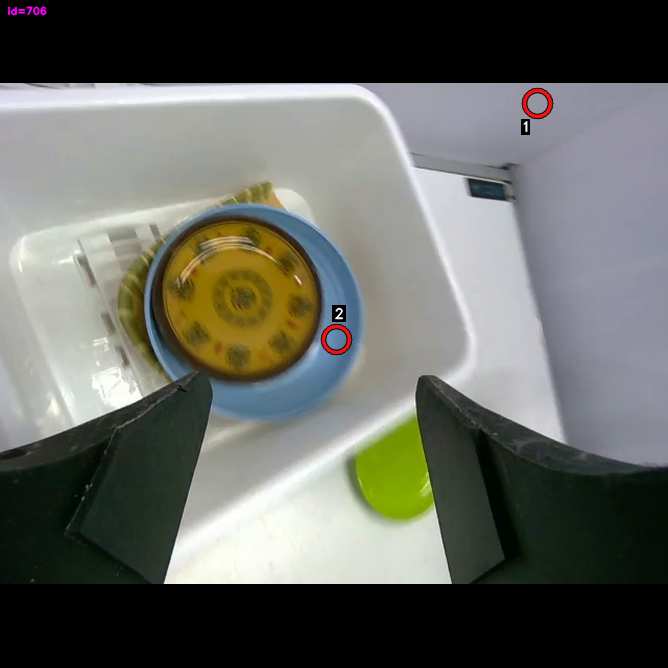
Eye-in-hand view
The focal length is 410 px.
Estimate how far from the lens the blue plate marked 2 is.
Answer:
40.5 cm
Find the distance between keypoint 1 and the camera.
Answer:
57.3 cm
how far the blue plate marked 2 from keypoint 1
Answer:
47.1 cm
